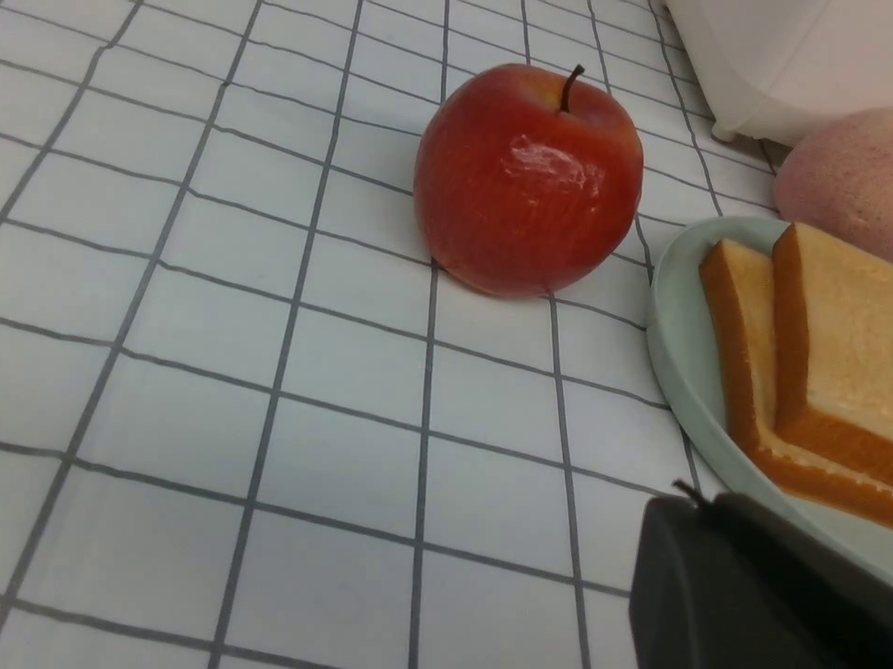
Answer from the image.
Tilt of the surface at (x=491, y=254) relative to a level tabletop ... 83°
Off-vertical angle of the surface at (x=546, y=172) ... 39°
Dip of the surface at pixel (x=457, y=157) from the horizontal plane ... 74°
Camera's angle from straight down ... 48°
